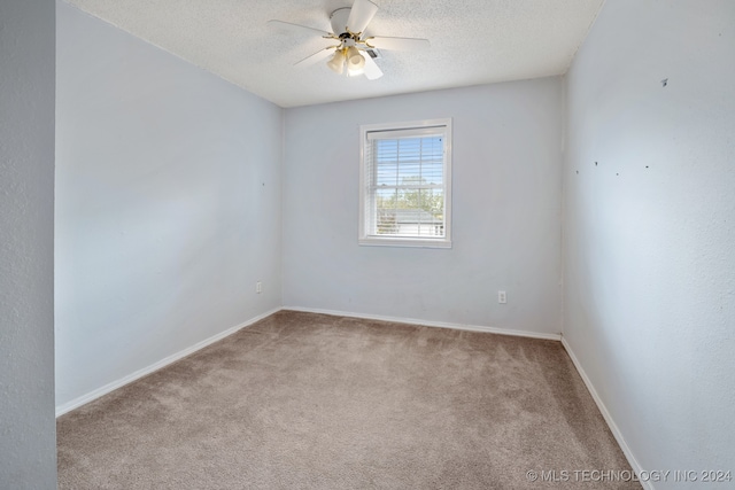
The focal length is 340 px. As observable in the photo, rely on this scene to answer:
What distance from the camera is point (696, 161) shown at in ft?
3.83

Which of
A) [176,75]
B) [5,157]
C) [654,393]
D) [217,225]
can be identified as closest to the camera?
[5,157]

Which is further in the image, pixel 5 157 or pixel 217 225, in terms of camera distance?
pixel 217 225

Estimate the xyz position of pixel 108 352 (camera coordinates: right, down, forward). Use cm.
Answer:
(-176, 73, 233)

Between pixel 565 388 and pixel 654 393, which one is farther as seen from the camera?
pixel 565 388

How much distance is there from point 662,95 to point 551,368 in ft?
6.61

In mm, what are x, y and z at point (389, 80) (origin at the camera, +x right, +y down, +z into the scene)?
(216, -1582, 3303)

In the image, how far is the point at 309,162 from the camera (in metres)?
4.14

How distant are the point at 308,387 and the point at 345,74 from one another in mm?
2644

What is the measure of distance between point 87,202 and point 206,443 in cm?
167

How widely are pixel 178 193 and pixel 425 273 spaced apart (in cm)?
248

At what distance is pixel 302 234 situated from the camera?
4215mm

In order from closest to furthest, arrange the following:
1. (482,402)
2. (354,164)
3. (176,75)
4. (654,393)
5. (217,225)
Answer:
(654,393) → (482,402) → (176,75) → (217,225) → (354,164)

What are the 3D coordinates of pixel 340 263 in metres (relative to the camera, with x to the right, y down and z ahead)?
(-0.32, 0.22, 4.06)

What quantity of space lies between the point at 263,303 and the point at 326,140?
2.05 meters

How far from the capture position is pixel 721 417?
3.40ft

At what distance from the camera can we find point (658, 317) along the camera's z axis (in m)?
1.40

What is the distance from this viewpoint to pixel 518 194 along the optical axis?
3.37 m

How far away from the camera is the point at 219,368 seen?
2.64m

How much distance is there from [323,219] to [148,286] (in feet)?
6.50

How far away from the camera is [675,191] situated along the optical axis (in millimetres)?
1285

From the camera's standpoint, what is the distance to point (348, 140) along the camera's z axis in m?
3.96

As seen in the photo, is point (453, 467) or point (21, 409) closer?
point (21, 409)
